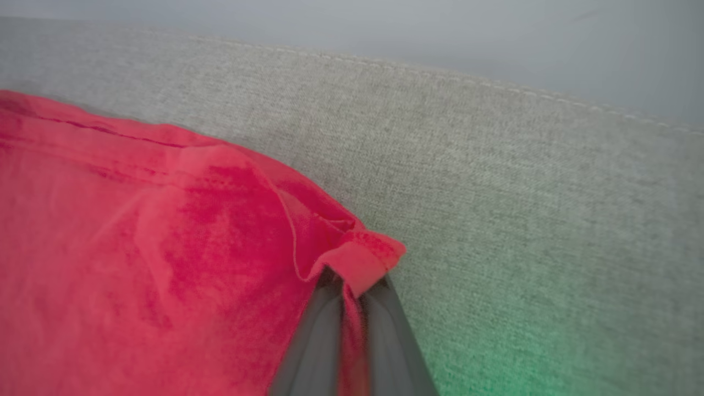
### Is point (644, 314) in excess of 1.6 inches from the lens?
Yes

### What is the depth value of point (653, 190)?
10.4 centimetres

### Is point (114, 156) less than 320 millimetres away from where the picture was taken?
Yes

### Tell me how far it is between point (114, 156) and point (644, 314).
25.9 centimetres

